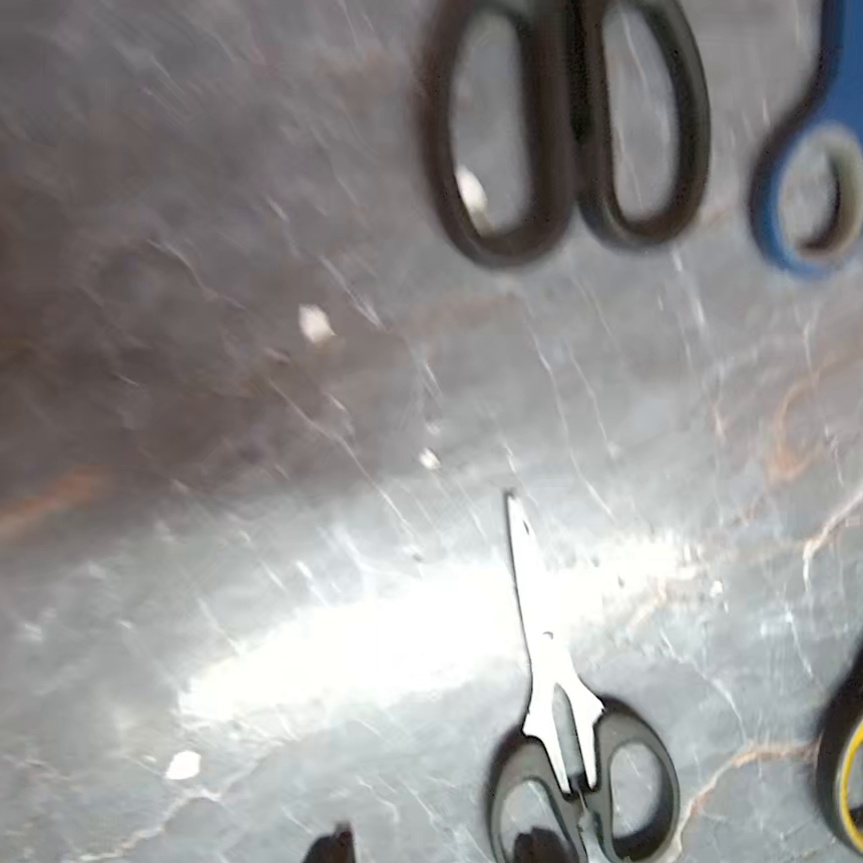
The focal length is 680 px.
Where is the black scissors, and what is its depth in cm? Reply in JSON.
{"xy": [552, 8], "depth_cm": 15.3}
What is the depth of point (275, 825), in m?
0.191
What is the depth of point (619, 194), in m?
0.174
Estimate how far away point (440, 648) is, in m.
0.190
